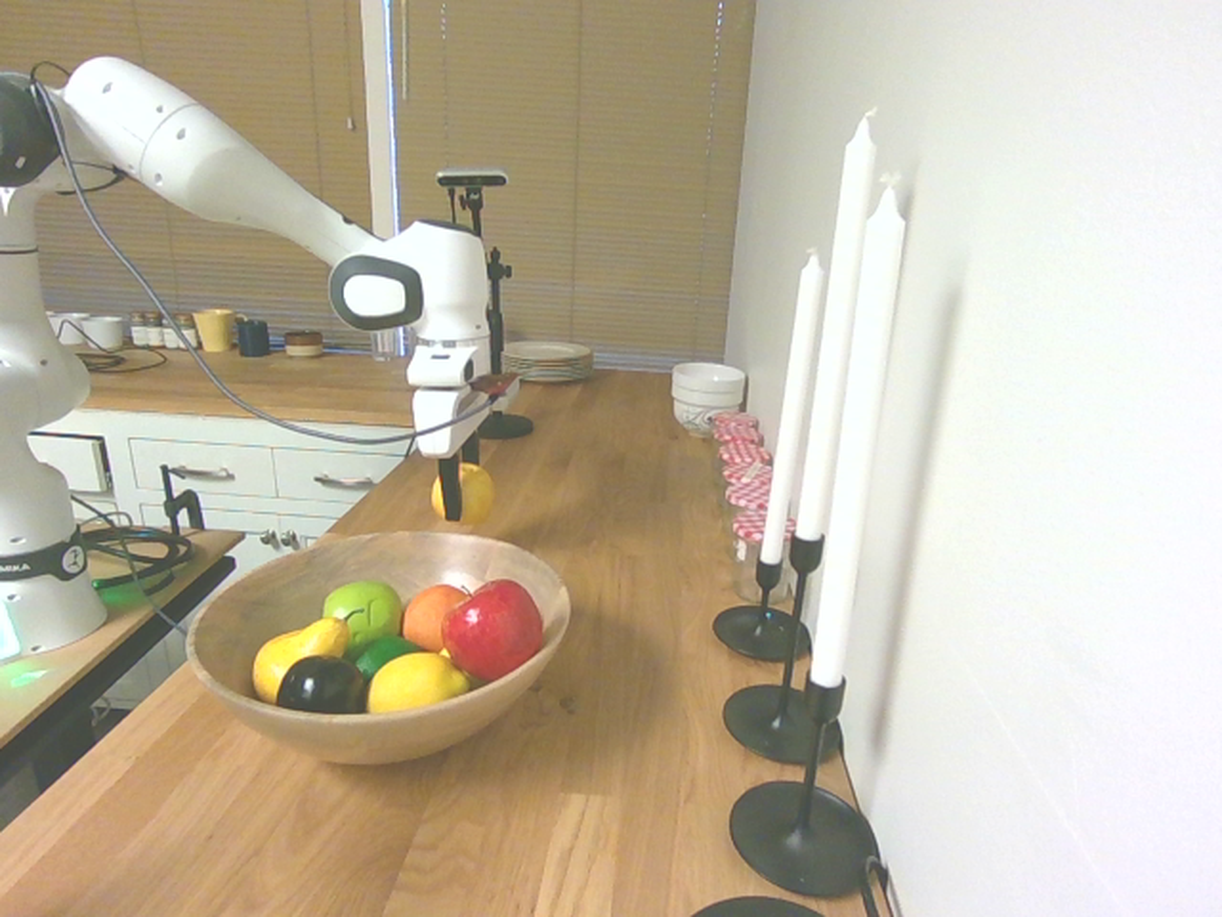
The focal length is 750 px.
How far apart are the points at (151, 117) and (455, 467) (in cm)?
47.7
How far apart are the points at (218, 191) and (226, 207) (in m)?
0.02
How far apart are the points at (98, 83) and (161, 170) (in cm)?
9.7
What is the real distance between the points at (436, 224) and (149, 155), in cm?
29.8
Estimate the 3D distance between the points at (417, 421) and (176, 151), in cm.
37.0
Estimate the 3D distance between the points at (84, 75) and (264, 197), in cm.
19.2
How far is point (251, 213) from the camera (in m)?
0.86
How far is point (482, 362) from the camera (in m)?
0.88
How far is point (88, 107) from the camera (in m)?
0.77
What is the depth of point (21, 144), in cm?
74.2
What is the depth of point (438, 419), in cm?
82.4
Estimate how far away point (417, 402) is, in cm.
82.5
